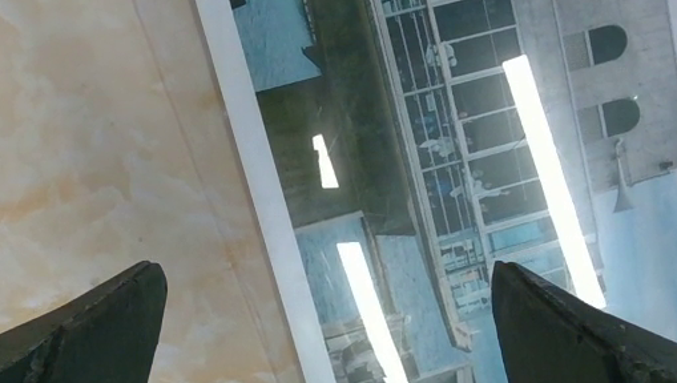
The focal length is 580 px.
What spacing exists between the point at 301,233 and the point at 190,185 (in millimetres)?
55

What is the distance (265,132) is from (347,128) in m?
0.038

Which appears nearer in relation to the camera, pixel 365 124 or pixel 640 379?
pixel 640 379

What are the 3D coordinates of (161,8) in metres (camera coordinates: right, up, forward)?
(-0.078, 0.081, 0.251)

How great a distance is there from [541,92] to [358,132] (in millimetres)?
89

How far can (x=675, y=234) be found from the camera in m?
0.289

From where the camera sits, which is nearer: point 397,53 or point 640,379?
point 640,379

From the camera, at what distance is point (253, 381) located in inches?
10.94

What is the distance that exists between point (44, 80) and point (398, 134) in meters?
0.160

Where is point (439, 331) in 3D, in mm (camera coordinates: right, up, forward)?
(49, -69, 283)

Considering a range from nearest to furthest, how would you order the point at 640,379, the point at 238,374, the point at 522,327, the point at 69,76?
the point at 640,379 → the point at 522,327 → the point at 69,76 → the point at 238,374

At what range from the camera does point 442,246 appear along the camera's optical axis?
277 mm

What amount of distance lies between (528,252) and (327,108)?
0.120m

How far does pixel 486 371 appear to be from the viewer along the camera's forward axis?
0.945 feet

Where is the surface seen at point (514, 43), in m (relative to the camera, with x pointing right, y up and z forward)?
(0.081, 0.069, 0.267)

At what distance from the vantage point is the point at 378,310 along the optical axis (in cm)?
27.8

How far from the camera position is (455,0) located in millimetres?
262

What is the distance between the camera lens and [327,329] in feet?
0.909

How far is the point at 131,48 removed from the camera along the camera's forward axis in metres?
0.252

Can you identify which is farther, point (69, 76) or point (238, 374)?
point (238, 374)

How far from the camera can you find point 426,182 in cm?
27.2

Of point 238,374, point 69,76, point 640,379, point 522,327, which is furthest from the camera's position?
point 238,374

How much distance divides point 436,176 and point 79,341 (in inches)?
7.94
